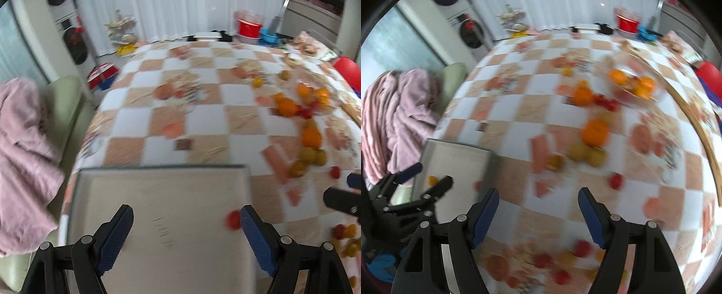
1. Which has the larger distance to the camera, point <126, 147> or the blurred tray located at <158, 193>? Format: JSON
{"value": "point <126, 147>"}
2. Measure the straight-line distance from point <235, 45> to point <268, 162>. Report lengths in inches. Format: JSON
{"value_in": 16.1}
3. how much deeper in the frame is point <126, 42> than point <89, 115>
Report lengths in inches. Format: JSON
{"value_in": 38.0}
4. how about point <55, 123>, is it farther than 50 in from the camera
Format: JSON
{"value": false}
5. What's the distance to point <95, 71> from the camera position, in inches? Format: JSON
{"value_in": 48.1}
